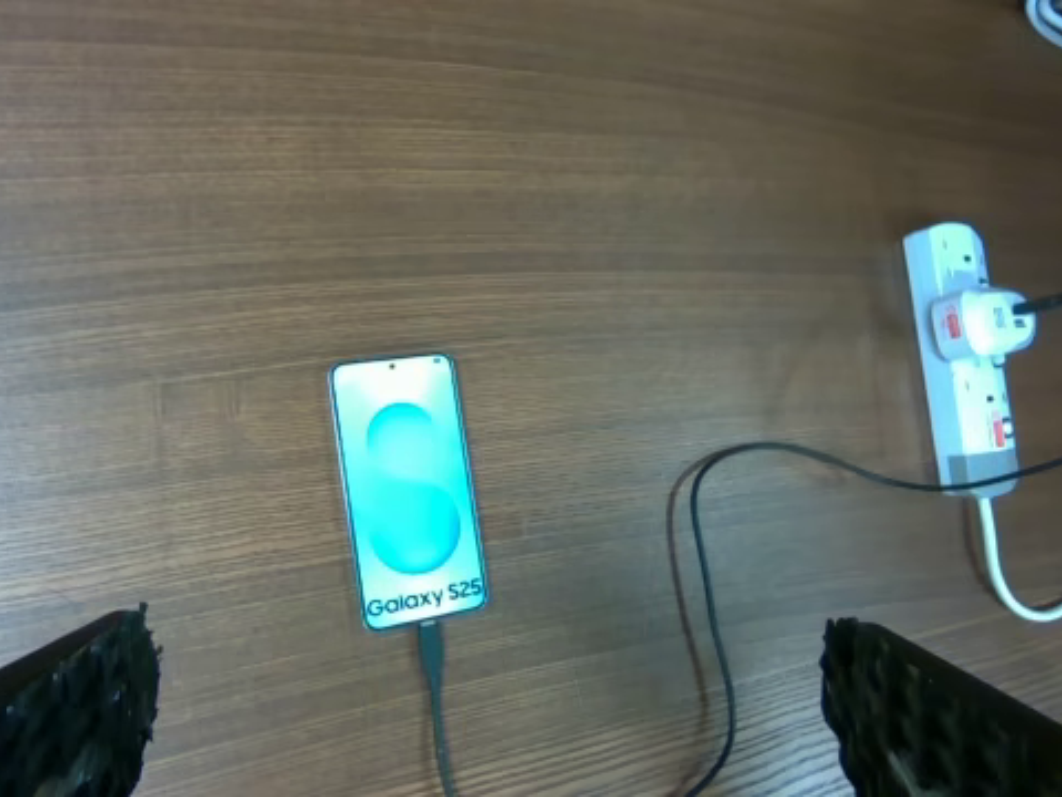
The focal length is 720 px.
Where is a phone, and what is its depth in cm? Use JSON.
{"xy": [405, 477], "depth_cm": 39.6}
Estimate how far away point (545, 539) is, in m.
0.428
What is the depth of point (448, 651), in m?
0.401
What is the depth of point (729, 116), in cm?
51.5
